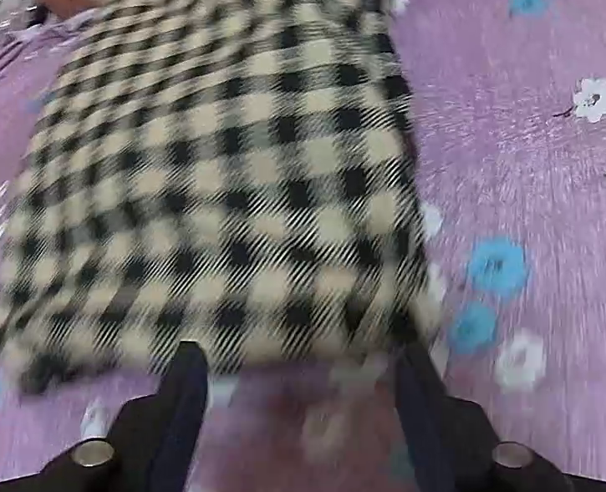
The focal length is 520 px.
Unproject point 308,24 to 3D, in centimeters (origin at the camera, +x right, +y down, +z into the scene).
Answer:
(0.3, -10.6, 23.1)

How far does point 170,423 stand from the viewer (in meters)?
0.09

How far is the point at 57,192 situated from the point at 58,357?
97mm

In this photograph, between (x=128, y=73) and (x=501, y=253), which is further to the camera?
(x=128, y=73)

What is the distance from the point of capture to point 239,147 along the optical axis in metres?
0.22

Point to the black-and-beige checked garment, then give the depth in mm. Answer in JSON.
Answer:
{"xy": [216, 180], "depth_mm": 220}

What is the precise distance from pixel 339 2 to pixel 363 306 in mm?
149

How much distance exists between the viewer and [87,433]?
0.23 metres

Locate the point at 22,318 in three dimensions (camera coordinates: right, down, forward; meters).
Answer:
(-0.133, 0.036, 0.217)

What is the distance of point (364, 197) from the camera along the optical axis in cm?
19.4

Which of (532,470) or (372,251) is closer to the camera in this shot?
(532,470)

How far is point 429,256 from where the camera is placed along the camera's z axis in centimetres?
20.2

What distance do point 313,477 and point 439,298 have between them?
80mm

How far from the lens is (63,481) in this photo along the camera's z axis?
68 mm

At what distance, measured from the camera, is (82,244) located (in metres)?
0.24

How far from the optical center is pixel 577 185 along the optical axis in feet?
0.60

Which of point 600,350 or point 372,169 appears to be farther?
point 372,169

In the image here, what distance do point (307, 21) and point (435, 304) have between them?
0.479 feet
